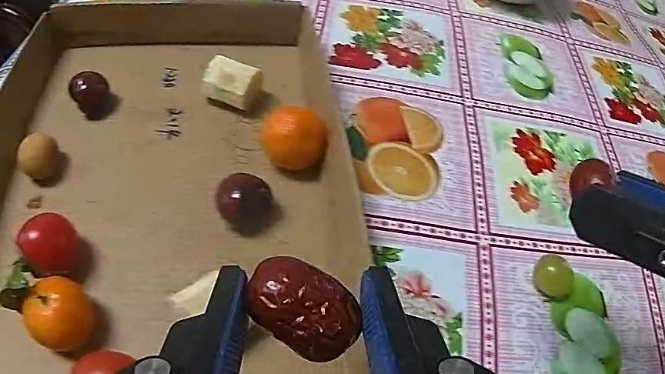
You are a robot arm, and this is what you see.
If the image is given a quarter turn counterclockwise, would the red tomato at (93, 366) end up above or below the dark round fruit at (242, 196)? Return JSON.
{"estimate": "below"}

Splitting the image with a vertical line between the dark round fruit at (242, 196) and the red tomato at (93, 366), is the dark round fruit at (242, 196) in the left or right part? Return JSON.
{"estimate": "right"}

